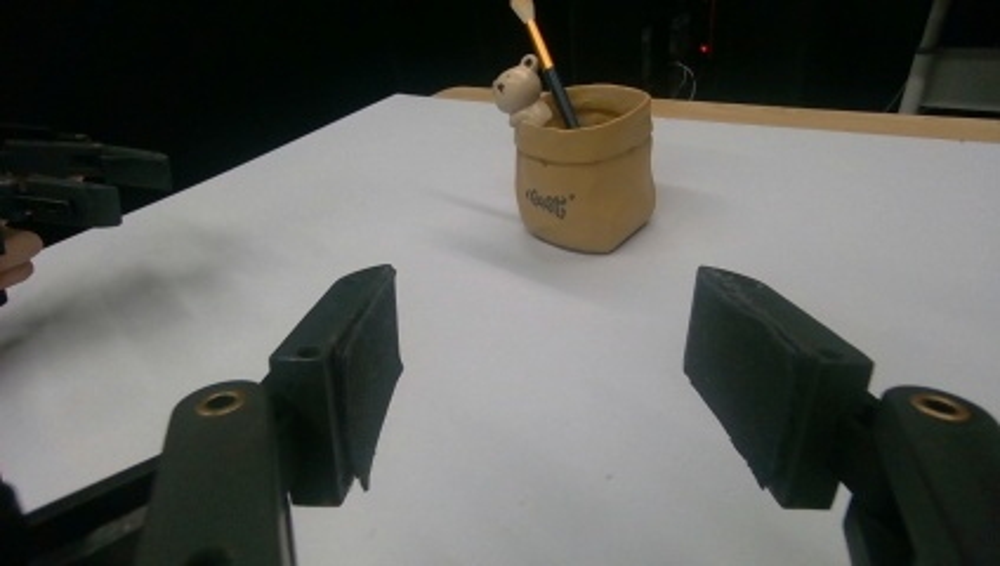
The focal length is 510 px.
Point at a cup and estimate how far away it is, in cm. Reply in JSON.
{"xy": [586, 166], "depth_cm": 26.8}
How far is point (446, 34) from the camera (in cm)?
133.3
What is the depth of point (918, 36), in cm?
140.0
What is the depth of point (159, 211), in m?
0.506
